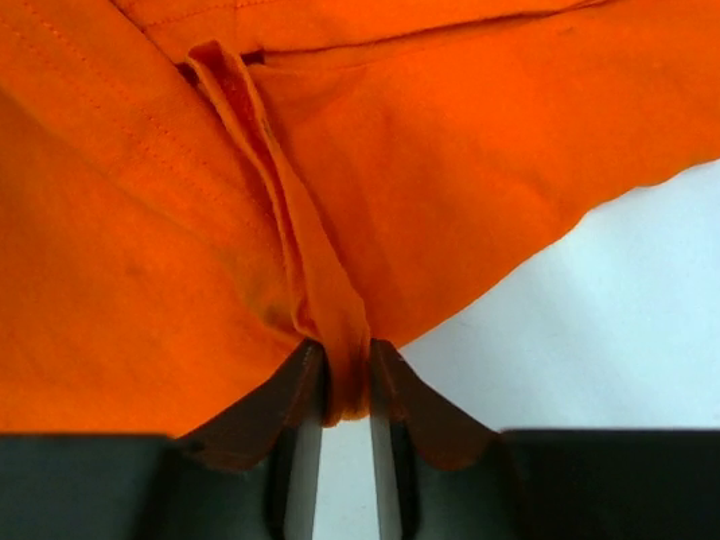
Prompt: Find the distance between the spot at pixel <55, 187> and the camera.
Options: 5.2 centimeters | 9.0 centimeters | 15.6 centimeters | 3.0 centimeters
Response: 15.6 centimeters

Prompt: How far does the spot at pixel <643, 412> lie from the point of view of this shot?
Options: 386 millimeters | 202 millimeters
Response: 202 millimeters

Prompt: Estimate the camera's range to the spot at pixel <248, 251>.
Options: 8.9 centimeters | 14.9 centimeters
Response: 14.9 centimeters

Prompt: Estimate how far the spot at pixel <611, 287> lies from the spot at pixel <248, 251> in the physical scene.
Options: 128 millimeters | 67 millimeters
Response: 128 millimeters

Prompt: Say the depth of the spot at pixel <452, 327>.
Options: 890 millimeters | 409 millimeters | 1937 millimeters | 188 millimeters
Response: 188 millimeters

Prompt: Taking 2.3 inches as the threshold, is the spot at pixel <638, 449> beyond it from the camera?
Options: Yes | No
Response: No

